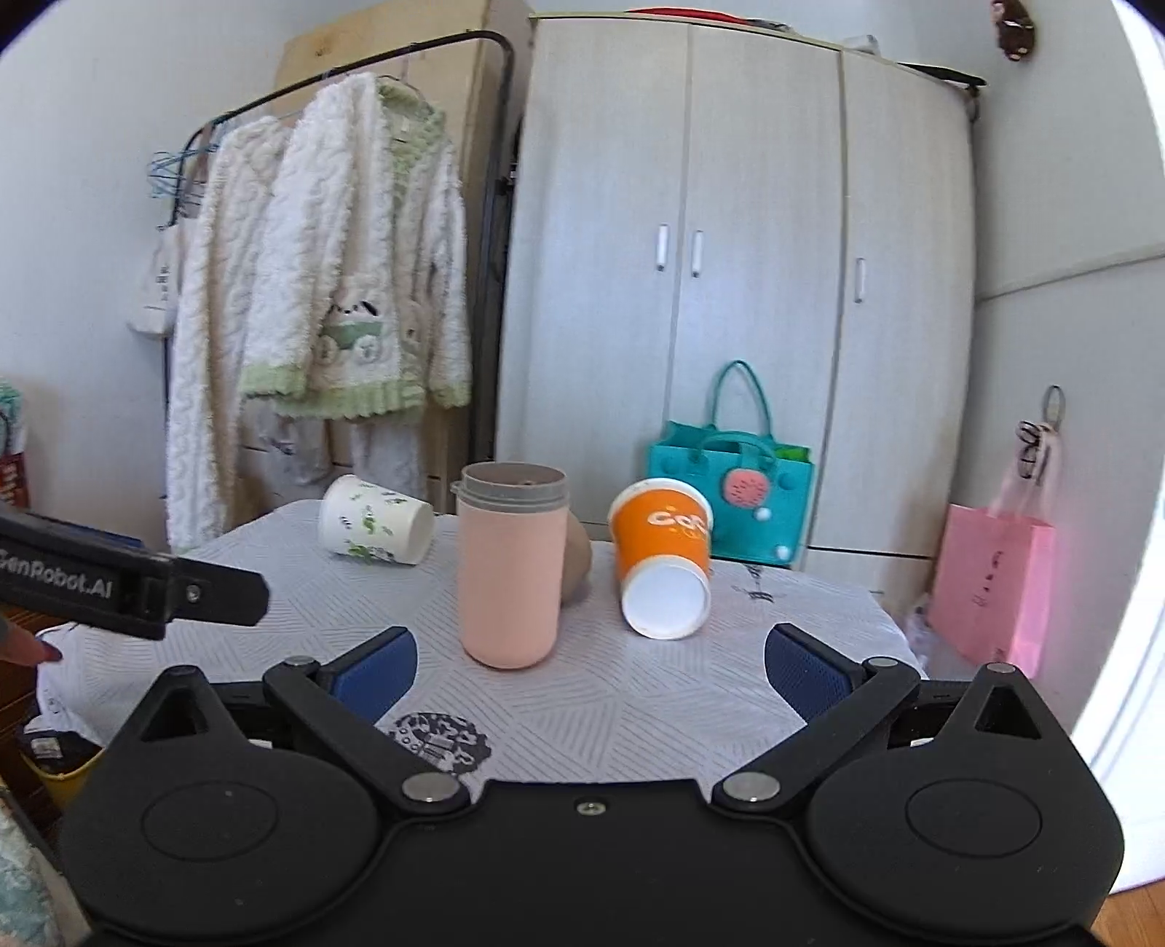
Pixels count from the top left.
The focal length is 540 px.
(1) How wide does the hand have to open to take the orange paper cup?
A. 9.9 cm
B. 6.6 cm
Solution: B. 6.6 cm
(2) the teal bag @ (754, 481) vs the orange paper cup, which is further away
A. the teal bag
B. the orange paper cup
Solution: A. the teal bag
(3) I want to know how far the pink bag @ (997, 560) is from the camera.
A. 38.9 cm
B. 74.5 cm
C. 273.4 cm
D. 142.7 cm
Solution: B. 74.5 cm
